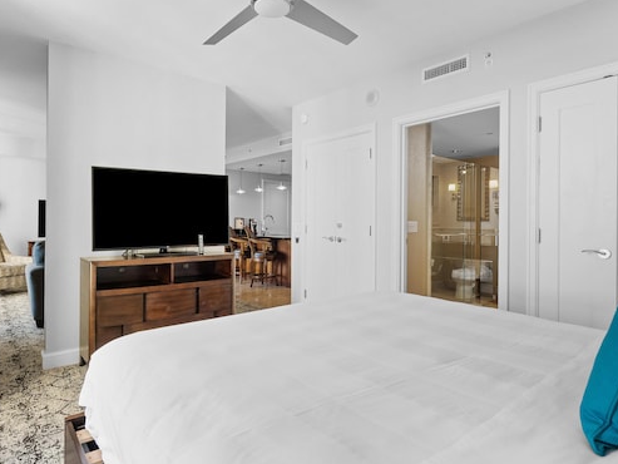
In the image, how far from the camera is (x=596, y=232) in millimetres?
2753

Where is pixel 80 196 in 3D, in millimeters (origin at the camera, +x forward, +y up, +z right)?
(3527, 307, -1979)

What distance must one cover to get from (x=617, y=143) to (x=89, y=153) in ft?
13.1

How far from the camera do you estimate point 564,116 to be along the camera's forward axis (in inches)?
114

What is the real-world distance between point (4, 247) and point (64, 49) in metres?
4.85

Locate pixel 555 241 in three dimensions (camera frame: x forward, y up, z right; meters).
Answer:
(2.93, -0.07, 1.74)

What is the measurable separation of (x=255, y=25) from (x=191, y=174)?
57.3 inches

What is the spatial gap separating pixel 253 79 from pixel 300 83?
492 millimetres

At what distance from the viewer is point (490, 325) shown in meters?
1.74

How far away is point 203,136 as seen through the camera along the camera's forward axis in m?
4.25

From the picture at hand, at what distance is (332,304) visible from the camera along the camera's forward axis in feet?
6.90

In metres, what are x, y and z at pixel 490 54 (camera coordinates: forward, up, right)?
(3.28, 1.39, 1.42)

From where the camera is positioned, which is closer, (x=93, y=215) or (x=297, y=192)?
(x=93, y=215)

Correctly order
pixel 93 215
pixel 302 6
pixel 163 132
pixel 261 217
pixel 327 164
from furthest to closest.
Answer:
pixel 261 217
pixel 327 164
pixel 163 132
pixel 93 215
pixel 302 6

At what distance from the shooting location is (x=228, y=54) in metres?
3.68

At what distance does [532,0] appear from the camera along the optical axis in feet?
9.12

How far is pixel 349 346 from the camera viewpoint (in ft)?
4.69

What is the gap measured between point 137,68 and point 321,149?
209 centimetres

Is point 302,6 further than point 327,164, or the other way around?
point 327,164

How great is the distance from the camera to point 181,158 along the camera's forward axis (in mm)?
4098

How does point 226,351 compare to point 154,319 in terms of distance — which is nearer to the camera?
point 226,351

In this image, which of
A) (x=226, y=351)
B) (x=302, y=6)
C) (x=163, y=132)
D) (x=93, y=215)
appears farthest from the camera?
(x=163, y=132)

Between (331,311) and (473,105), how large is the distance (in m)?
2.35
